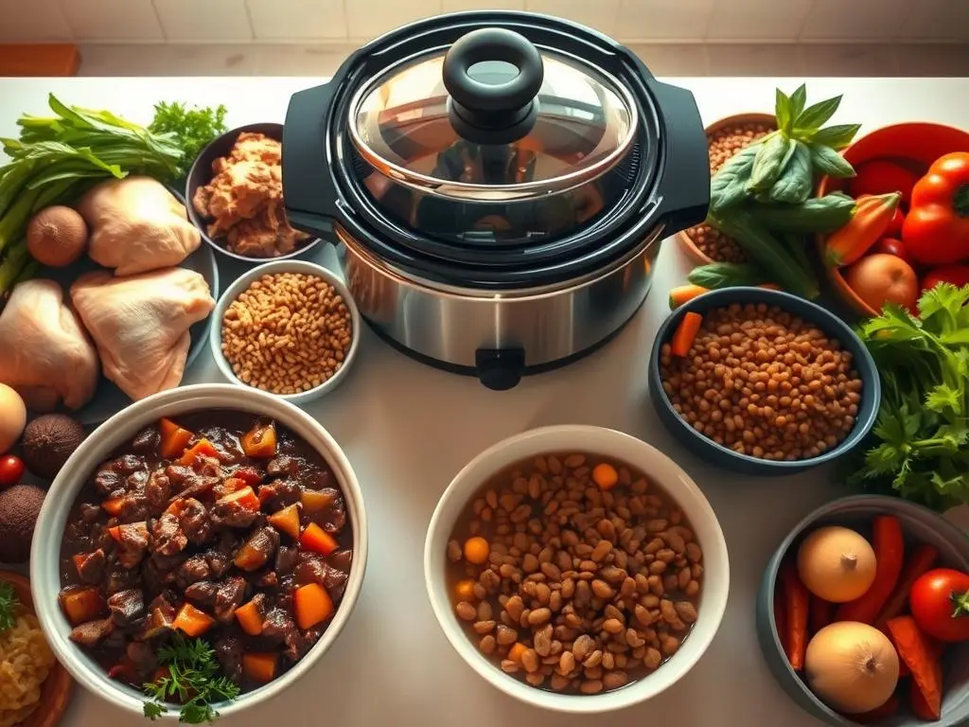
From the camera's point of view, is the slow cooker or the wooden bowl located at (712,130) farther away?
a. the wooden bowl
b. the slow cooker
a. the wooden bowl

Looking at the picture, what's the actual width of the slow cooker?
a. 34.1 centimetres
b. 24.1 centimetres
a. 34.1 centimetres

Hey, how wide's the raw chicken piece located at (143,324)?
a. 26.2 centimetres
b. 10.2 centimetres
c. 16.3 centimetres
b. 10.2 centimetres

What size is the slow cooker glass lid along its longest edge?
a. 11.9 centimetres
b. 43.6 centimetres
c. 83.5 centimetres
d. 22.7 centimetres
d. 22.7 centimetres

